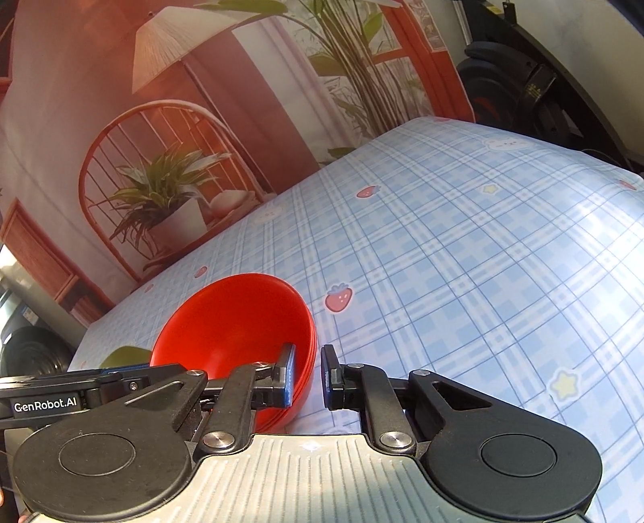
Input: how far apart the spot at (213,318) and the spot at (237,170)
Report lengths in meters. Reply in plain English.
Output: As the crow flies, the spot at (213,318) to the spot at (237,170) is 0.477 m.
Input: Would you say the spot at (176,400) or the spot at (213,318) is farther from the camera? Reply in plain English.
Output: Between the spot at (176,400) and the spot at (213,318), the one lying at greater depth is the spot at (213,318).
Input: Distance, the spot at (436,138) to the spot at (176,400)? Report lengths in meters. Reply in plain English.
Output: Straight-line distance, the spot at (436,138) to the spot at (176,400): 0.421 m.
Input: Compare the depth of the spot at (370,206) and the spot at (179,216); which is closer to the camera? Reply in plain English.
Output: Out of the spot at (370,206) and the spot at (179,216), closest to the camera is the spot at (370,206).
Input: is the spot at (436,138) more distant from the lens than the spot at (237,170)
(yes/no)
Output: No
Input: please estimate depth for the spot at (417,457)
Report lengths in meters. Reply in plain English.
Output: The spot at (417,457) is at a depth of 0.052 m.
